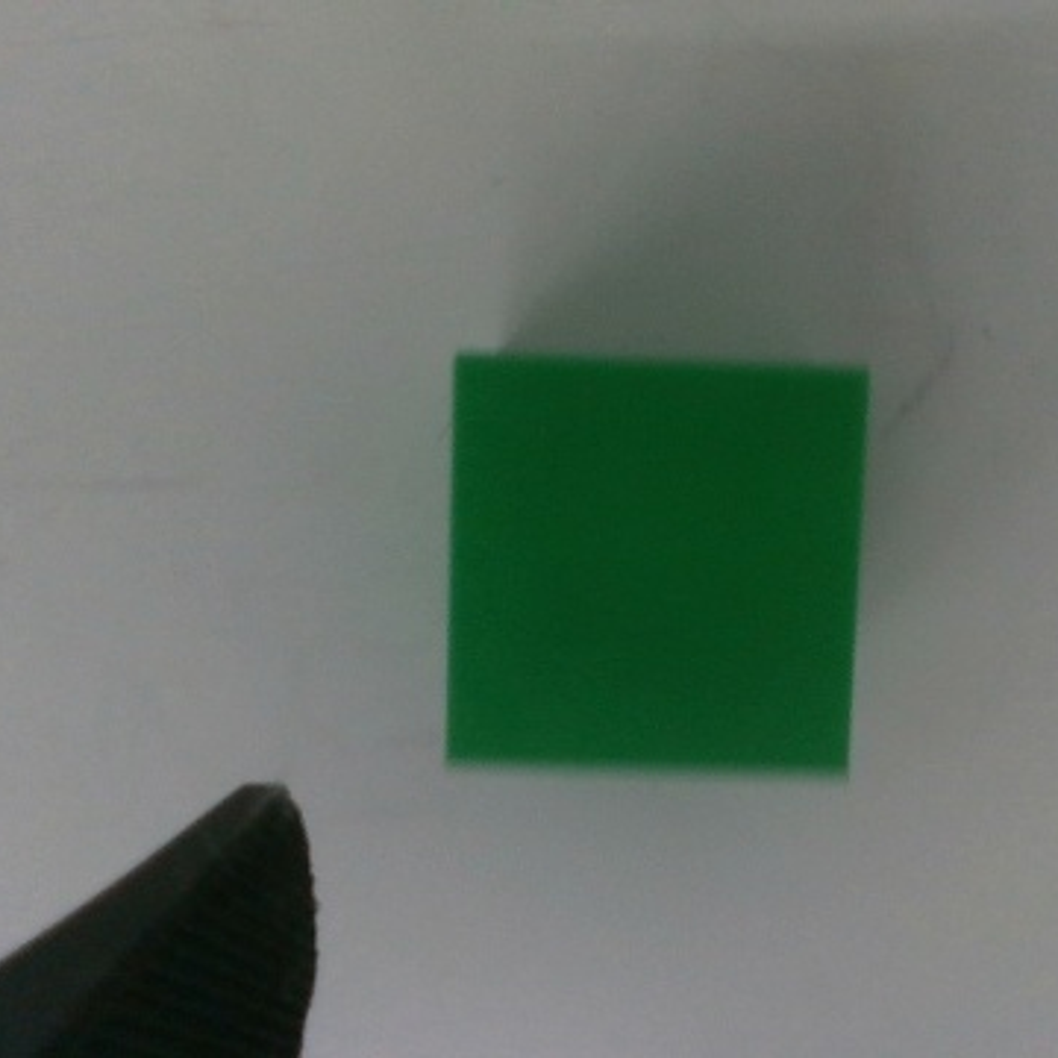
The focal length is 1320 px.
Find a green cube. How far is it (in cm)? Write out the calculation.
Pixel: (653, 559)
Edge pixels: (450, 558), (859, 570)
Size in pixels = √((859 - 450)² + (570 - 558)²) = 409 px
Real size ≈ 4.8 cm
Distance = focal length × real size / size in pixels = 1320 × 4.8 / 409 = 15.5 cm
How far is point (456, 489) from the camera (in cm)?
15.4
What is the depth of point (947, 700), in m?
0.208
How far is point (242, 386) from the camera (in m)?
0.200
